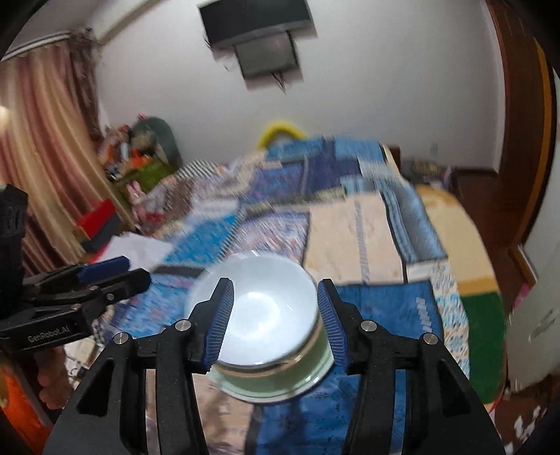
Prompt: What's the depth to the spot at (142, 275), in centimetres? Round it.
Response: 14 cm from the camera.

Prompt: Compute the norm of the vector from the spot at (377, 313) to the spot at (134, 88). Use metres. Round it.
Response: Approximately 2.29 m.

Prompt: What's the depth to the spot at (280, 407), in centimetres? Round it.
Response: It's roughly 19 cm from the lens.

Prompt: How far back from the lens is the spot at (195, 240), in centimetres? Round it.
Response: Roughly 52 cm from the viewpoint.

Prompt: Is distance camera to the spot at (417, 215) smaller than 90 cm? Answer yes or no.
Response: yes

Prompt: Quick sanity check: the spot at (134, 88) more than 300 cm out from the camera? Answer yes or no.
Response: no

